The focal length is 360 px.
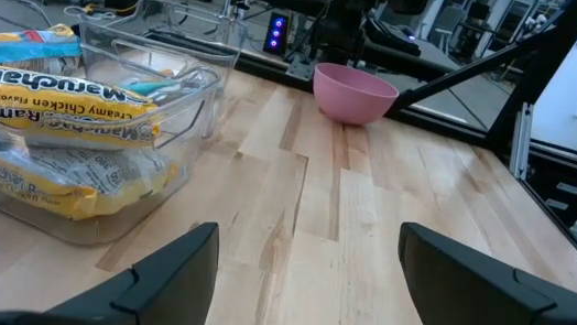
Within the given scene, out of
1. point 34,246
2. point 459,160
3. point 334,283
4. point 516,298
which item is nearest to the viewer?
point 516,298

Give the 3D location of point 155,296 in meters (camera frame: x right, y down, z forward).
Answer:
(-0.024, 0.024, 0.063)

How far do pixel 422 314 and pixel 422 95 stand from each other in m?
0.67

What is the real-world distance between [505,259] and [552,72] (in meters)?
0.44

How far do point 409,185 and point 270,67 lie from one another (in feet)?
1.29

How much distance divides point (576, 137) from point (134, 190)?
4.53 meters

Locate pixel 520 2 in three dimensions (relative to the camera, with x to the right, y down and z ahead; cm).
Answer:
(276.9, -190.8, 436.0)

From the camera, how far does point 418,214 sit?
1.387ft

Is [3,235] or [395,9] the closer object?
[3,235]

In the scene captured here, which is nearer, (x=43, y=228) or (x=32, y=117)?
(x=32, y=117)

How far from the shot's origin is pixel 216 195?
345mm

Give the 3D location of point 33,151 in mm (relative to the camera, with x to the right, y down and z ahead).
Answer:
(-170, -7, 232)

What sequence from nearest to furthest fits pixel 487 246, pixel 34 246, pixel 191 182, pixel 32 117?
pixel 32 117
pixel 34 246
pixel 191 182
pixel 487 246

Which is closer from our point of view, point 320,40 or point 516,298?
point 516,298

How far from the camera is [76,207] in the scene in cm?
23.3

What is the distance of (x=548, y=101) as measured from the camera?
365.2cm

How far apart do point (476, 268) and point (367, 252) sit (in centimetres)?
26.8

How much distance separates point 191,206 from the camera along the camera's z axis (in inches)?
12.58

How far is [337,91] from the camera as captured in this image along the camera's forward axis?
568 millimetres

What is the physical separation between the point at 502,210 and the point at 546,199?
33.7 centimetres

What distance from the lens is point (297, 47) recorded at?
0.83 m

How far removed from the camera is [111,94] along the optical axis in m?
0.24

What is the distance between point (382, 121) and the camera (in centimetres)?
68.7
